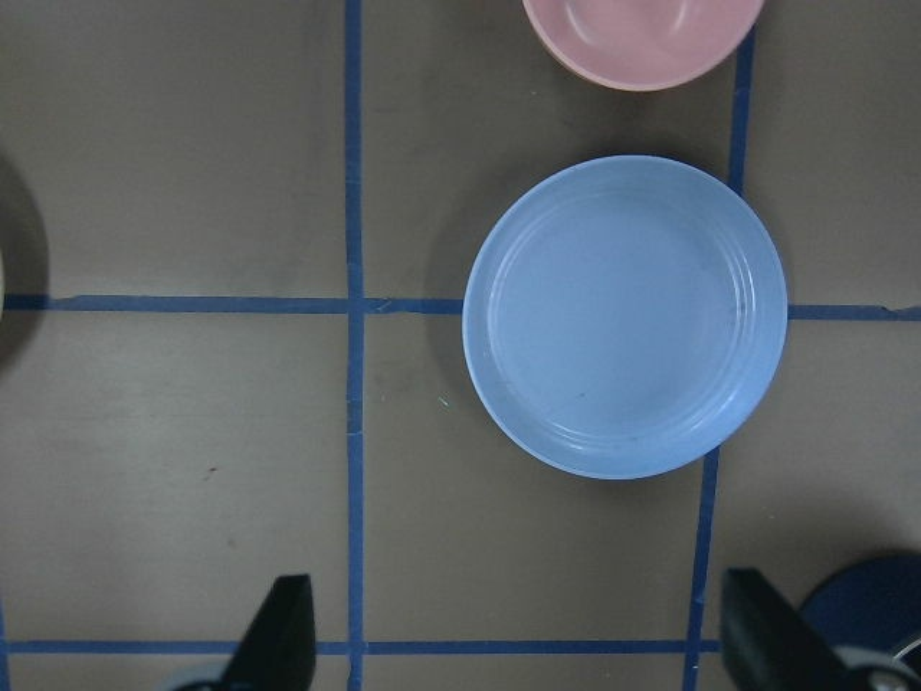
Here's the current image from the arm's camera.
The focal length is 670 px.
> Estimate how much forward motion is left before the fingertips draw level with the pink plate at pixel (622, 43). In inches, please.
10.2in
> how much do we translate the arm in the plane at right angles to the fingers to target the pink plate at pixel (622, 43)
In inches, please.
right: 3.2in, up: 8.5in
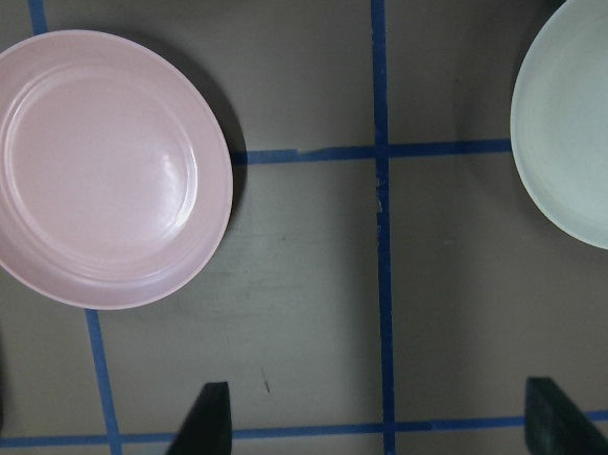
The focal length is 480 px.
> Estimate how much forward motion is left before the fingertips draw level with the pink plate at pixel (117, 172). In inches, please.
7.0in
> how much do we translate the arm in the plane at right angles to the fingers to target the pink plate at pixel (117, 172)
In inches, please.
left: 6.4in, up: 2.7in
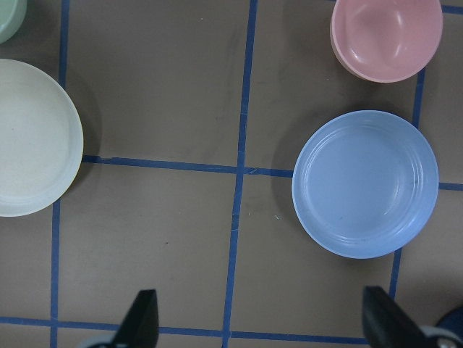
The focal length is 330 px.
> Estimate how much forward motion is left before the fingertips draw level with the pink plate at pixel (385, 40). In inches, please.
12.2in
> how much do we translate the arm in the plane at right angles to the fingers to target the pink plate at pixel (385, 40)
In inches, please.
right: 7.6in, up: 8.3in
